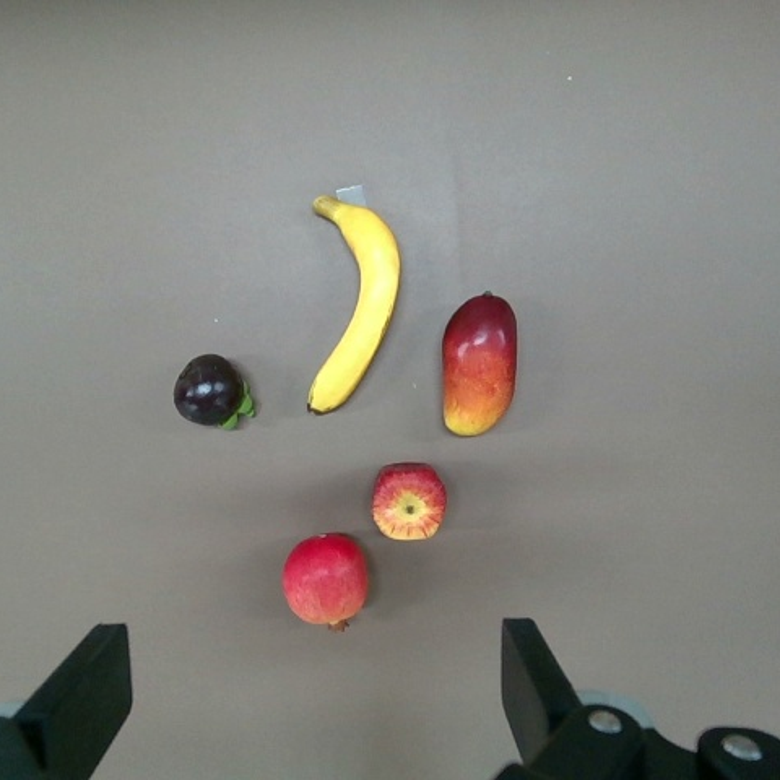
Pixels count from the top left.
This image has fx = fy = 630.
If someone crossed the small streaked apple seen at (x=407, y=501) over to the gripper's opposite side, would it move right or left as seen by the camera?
Left.

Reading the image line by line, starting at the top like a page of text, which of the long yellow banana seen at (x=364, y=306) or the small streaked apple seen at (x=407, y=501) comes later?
The small streaked apple.

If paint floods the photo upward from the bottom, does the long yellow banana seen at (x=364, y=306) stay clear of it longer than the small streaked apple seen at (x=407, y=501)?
Yes.

